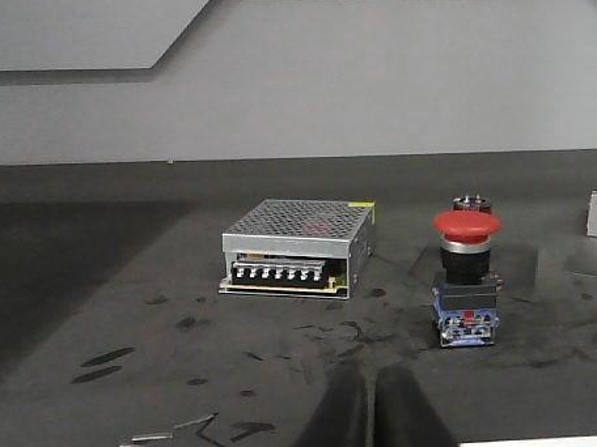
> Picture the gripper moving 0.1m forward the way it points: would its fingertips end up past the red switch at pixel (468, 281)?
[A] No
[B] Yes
A
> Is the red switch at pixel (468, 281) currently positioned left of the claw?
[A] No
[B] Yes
A
